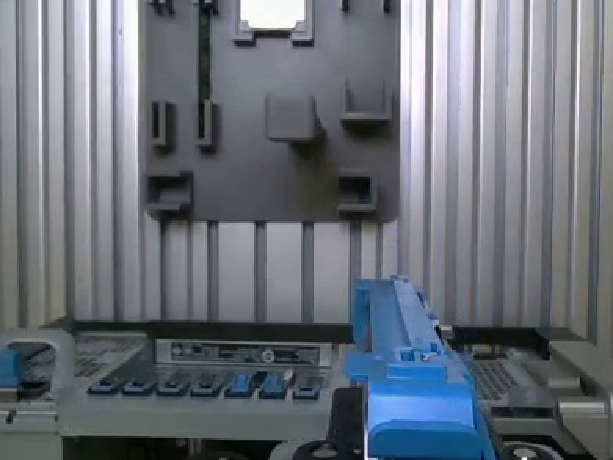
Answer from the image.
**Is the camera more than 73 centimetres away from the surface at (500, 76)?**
No.

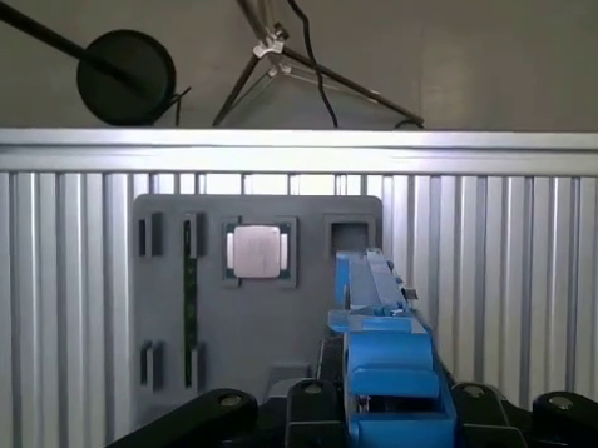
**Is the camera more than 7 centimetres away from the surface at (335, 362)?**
Yes.

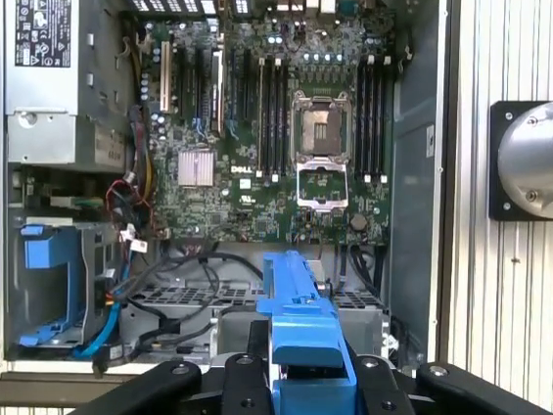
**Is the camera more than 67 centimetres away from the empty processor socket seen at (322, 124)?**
No.

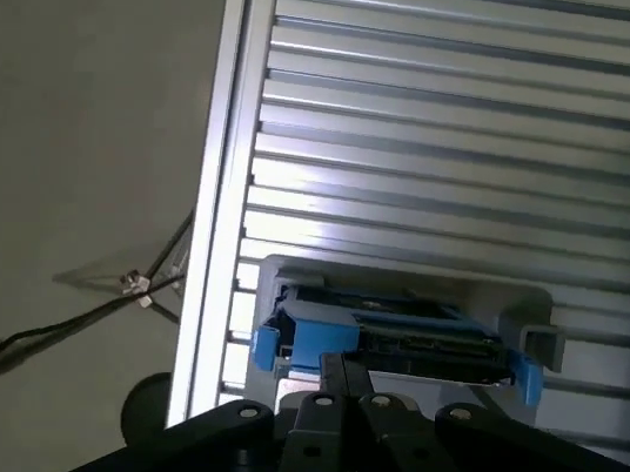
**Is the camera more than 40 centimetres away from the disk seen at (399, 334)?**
No.

